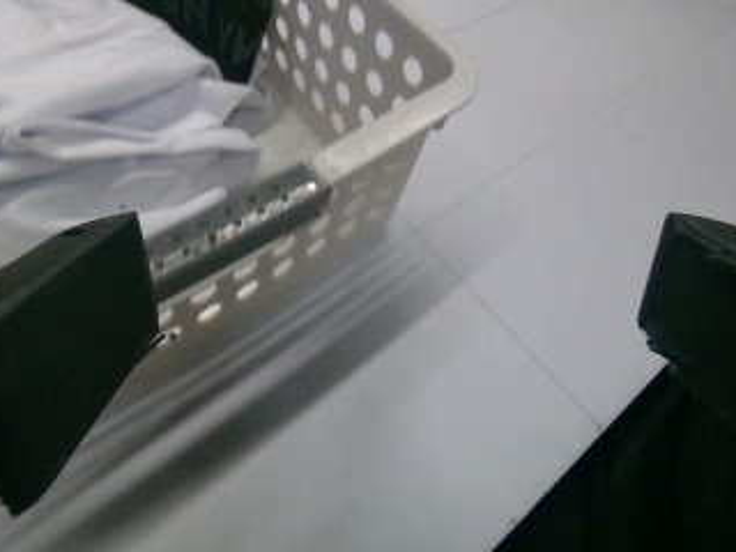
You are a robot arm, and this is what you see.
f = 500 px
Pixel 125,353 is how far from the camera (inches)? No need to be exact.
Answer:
3 in.
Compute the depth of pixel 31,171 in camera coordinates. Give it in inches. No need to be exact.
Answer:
6 in, roughly.
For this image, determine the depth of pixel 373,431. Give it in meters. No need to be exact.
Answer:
0.18 m from the camera.
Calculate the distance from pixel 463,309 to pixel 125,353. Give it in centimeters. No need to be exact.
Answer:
I'd say 15 cm.
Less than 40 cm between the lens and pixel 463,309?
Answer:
yes
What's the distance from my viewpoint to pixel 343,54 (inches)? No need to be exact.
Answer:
The camera is 7 in from pixel 343,54.
